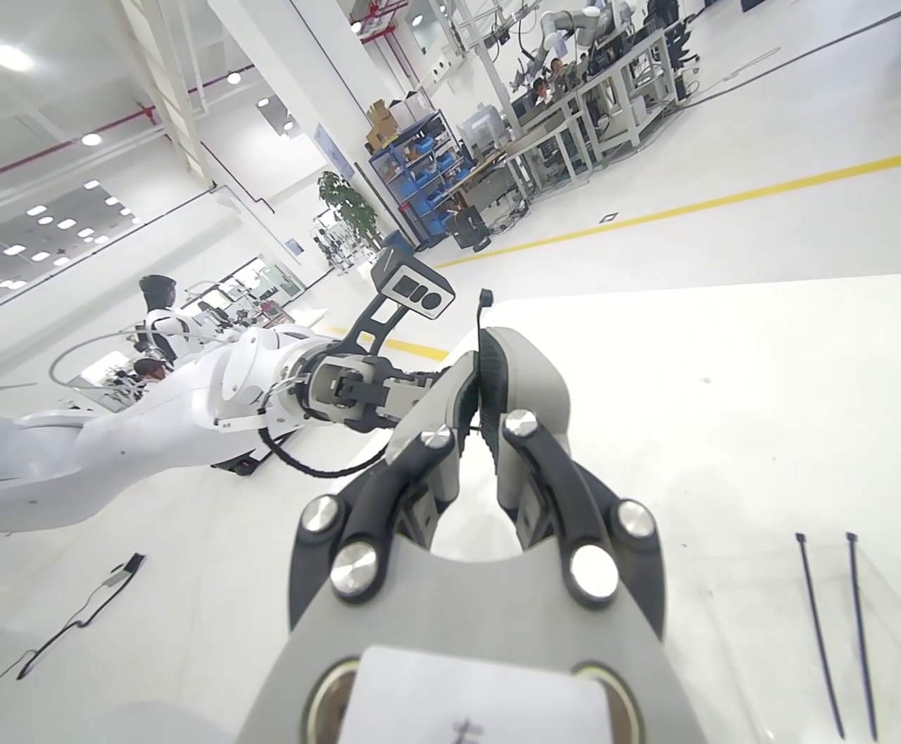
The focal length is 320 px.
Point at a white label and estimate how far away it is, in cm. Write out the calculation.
Pixel: (408, 696)
Opposite edges: (352, 695), (605, 695)
Size in pixels = 605 - 352 = 253 px
Actual size ~ 3.6 cm
Depth = focal length * actual size / size in pixels = 320 * 3.6 / 253 = 4.6 cm
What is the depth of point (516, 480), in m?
0.086
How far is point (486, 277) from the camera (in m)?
2.930
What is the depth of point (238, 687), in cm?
121.3
